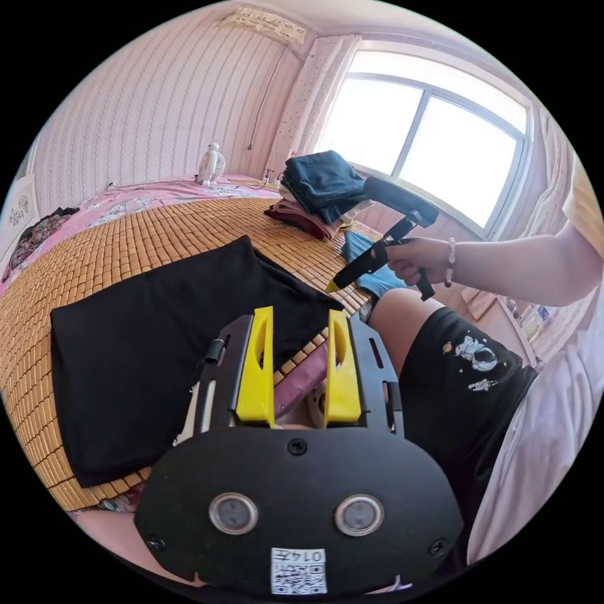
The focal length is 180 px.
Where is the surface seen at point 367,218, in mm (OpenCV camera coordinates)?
(594, -837, 1480)

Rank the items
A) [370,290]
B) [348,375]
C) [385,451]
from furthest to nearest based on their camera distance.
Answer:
[370,290] > [348,375] > [385,451]

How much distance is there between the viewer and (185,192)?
722 millimetres

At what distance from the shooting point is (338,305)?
1.144 ft

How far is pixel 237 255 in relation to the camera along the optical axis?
377 millimetres

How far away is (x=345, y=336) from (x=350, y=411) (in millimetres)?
43

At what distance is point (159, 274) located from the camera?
268 millimetres

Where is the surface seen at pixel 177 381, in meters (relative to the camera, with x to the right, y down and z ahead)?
(-0.145, 0.085, 0.164)

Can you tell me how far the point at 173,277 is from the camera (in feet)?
0.898

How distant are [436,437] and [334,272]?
41.3 centimetres

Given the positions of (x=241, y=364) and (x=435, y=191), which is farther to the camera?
(x=435, y=191)

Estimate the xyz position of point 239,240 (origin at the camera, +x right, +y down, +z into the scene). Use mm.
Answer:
(-166, -172, 422)

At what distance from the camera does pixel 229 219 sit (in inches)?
21.41

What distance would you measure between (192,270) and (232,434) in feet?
1.117

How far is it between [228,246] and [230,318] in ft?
0.767

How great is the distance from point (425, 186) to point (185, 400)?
1.942 metres

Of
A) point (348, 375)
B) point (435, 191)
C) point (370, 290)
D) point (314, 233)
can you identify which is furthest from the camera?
point (435, 191)

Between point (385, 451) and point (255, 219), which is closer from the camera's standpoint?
point (385, 451)

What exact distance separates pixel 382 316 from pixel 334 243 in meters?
0.352

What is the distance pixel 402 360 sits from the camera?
292 mm

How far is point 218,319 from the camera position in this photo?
9.64 inches

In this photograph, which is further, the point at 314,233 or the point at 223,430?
the point at 314,233

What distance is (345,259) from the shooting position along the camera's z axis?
1.734ft
